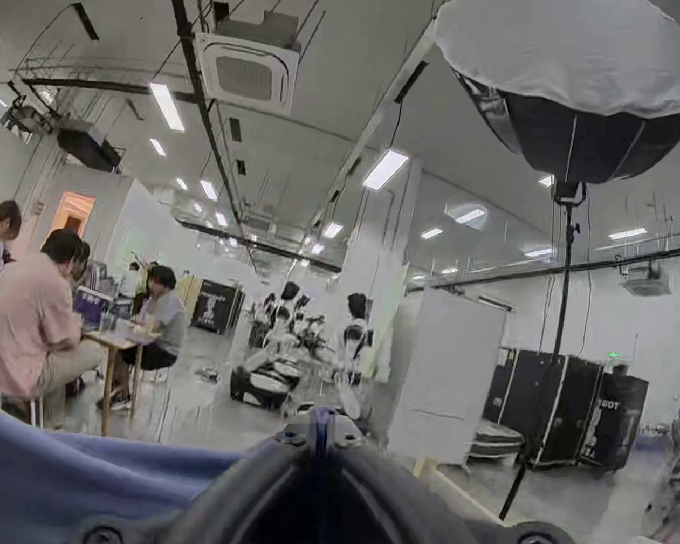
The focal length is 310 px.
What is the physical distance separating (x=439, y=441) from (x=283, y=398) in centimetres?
176.9

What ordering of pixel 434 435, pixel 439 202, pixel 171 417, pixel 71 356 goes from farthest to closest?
pixel 439 202
pixel 434 435
pixel 171 417
pixel 71 356

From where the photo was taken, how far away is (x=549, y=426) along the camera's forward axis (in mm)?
2951

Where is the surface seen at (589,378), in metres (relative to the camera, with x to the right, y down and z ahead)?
(3.516, 1.425, 3.202)

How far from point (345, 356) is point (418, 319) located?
779 mm

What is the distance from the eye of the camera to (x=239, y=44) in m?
2.098

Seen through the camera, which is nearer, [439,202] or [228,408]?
[228,408]

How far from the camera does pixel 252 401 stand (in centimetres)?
318.7

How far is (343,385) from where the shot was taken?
2.805m

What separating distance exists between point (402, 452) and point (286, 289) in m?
2.334

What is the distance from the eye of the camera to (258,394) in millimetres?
3203

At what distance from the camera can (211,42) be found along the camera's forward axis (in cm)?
207.8

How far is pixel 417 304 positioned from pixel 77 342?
2.717 metres

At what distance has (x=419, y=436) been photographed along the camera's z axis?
2.703 meters

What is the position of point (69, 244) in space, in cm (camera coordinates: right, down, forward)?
(-135.3, -15.7, 114.4)

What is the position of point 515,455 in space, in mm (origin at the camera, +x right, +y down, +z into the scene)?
(2128, 2146, 2845)

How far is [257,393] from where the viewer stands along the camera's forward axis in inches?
126.01

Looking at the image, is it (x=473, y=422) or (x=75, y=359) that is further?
(x=473, y=422)

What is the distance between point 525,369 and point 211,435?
3699 mm

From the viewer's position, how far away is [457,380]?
9.324 ft

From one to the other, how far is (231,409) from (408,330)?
78.27 inches

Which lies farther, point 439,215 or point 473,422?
point 439,215

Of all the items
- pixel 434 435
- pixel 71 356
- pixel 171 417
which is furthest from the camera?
pixel 434 435
